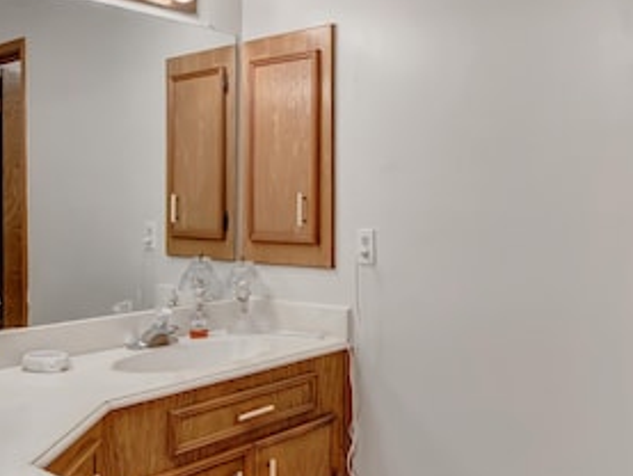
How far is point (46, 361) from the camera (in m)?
2.016
